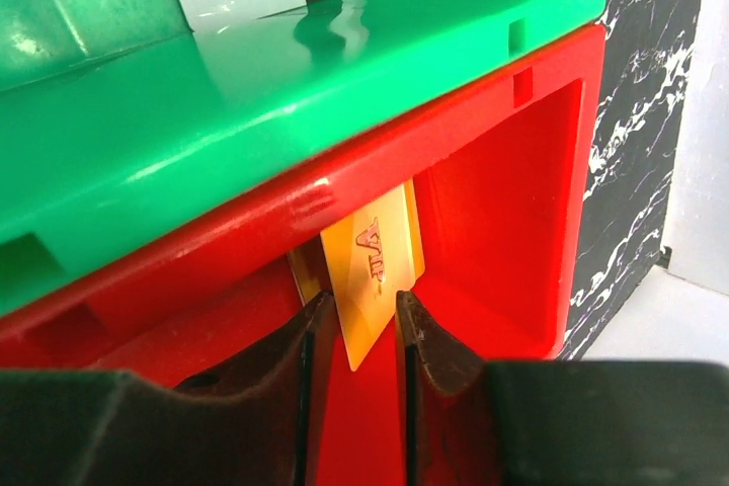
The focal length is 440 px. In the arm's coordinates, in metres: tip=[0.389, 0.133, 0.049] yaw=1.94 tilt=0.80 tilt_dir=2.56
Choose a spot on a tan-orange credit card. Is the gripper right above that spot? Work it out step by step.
Tan-orange credit card: pixel (371, 242)
Going straight down, the gripper lands at: (354, 294)
Gap right in the picture ≈ 0.010 m
Gap up in the picture ≈ 0.015 m
Picture right, in the arm's axes = (cos(yaw), sin(yaw)) = (cos(1.94), sin(1.94)) = (-0.361, 0.933)
Picture up, in the arm's axes = (-sin(yaw), cos(yaw)) = (-0.933, -0.361)
Move = gap right × picture right + gap up × picture up = 0.010 × (-0.361, 0.933) + 0.015 × (-0.933, -0.361) = (-0.018, 0.004) m
Target = tip + move = (0.389, 0.133) + (-0.018, 0.004) = (0.371, 0.137) m
Distance to move = √((-0.018)² + 0.004²) = 0.018 m
Lined up (within 0.02 m)? 0.018 < 0.02, so yes
